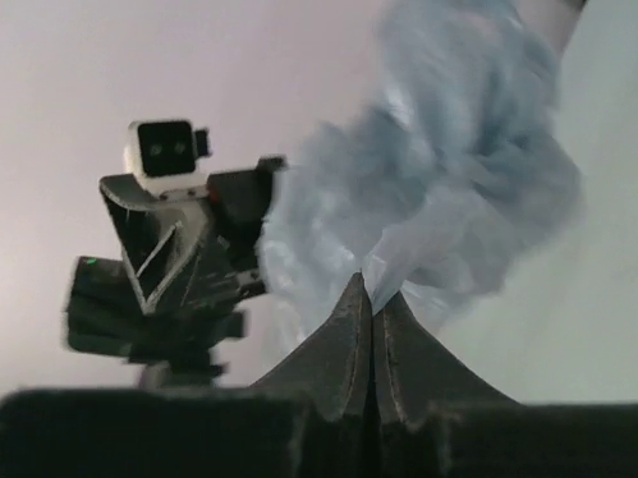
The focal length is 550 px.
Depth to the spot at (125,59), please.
around 71.3 centimetres
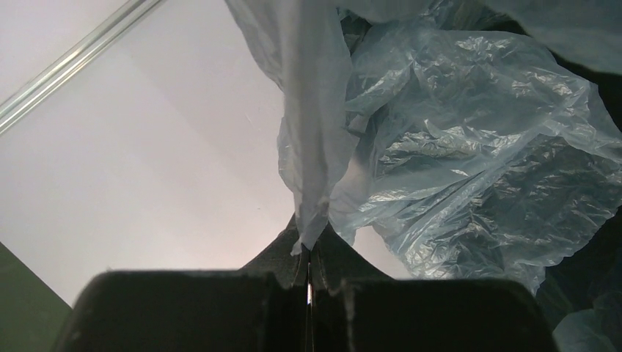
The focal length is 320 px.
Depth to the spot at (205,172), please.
around 73.3 centimetres
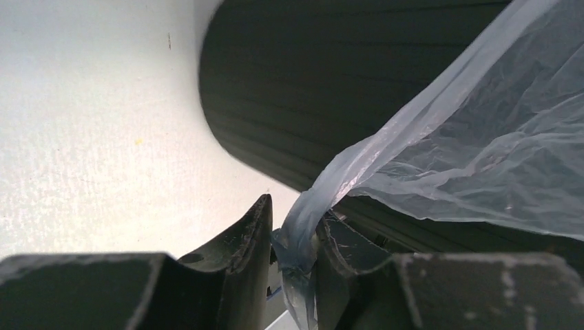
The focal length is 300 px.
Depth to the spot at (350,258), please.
around 7.2 centimetres
